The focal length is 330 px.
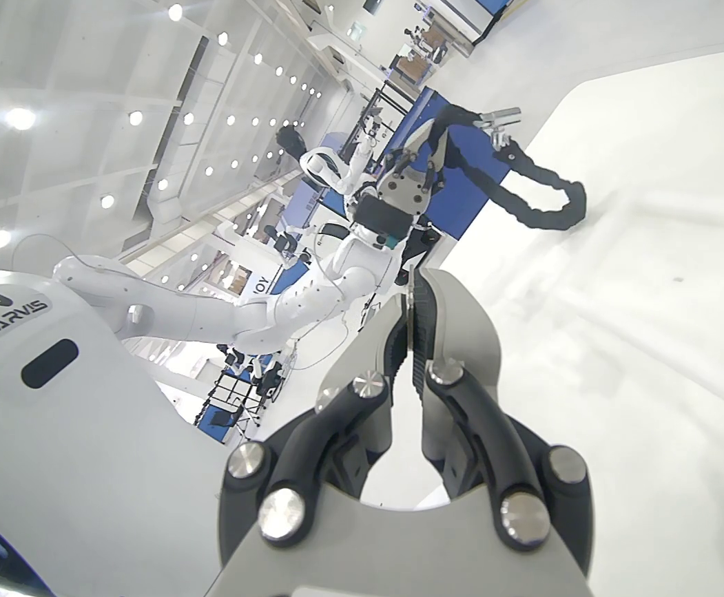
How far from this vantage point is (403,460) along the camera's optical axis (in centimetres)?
51.8

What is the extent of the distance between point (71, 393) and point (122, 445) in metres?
0.075

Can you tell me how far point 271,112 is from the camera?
6.057m

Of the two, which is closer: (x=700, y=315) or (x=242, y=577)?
(x=242, y=577)

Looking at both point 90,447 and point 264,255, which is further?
point 264,255

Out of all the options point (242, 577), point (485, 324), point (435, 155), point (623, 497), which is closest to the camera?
point (242, 577)

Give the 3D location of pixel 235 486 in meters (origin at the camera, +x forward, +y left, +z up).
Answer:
(0.067, 0.026, -0.038)

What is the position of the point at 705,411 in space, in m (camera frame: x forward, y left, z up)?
(0.230, -0.275, -0.091)

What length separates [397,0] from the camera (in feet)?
17.757

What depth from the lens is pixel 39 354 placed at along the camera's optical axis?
1.105ft

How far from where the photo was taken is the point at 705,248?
10.93 inches

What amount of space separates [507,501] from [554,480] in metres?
0.013

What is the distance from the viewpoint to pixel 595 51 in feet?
6.243

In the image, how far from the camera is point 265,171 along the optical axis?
6310mm

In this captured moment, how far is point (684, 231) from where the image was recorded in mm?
301

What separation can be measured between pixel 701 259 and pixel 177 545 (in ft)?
2.002

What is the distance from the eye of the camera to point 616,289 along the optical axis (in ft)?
1.132

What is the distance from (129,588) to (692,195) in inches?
27.53

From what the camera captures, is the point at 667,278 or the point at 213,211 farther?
the point at 213,211

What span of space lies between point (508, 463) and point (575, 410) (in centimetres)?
34.5

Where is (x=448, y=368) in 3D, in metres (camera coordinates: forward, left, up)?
(0.086, -0.023, -0.018)

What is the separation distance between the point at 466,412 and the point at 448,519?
24 mm

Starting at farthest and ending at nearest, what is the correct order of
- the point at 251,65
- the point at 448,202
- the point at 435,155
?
1. the point at 251,65
2. the point at 448,202
3. the point at 435,155
